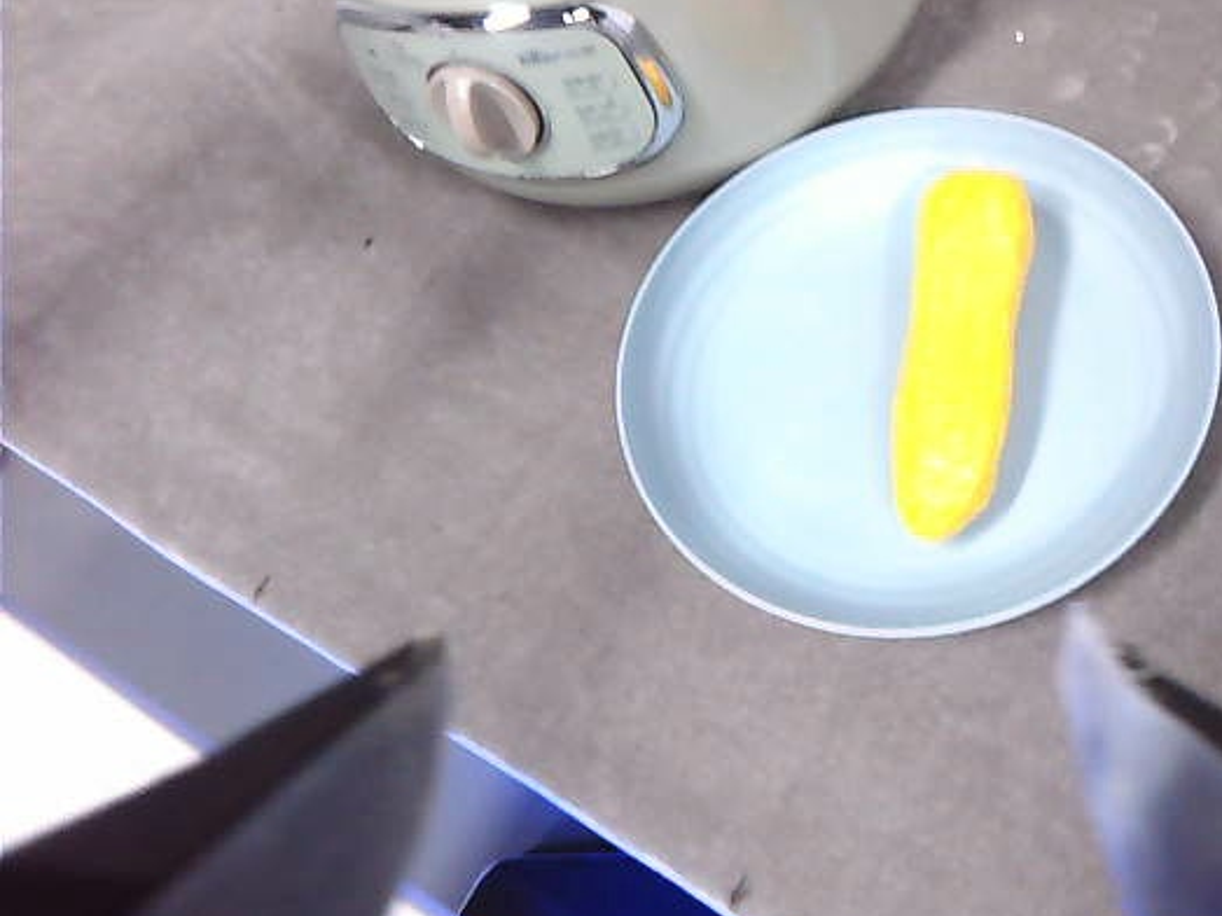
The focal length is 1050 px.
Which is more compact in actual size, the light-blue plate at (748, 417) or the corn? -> The corn
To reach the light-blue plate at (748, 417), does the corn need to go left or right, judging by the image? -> Left
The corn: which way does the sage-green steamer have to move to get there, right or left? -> Right
